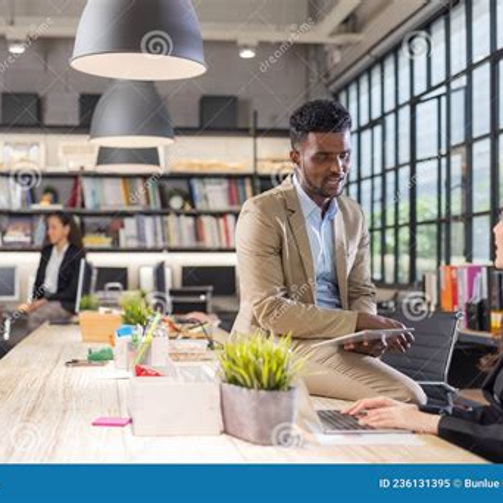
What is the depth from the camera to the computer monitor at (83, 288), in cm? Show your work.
Edges: (84, 257), (77, 312)
True span parallel to the image plane ≈ 39.3 cm
Span in pixels = √((84 - 77)² + (312 - 257)²) = 55 px
Focal length ≈ 940 px
Distance from the camera = focal length · true span / span in pixels = 940 · 39.3 / 55 = 671.7 cm
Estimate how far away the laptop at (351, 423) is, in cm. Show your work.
Edges: (298, 380), (410, 433)
True span parallel to the image plane ≈ 24.3 cm
Span in pixels = √((410 - 298)² + (433 - 380)²) = 124 px
Distance from the camera = focal length · true span / span in pixels = 940 · 24.3 / 124 = 184.2 cm
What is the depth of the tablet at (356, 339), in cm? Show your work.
Edges: (314, 344), (411, 333)
True span parallel to the image plane ≈ 24.5 cm
Span in pixels = √((411 - 314)² + (344 - 333)²) = 98 px
Distance from the camera = focal length · true span / span in pixels = 940 · 24.5 / 98 = 235.0 cm
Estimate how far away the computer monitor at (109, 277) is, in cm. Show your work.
Edges: (95, 279), (128, 279)
True span parallel to the image plane ≈ 33.0 cm
Span in pixels = 128 - 95 = 33 px
Distance from the camera = focal length · true span / span in pixels = 940 · 33.0 / 33 = 940.0 cm
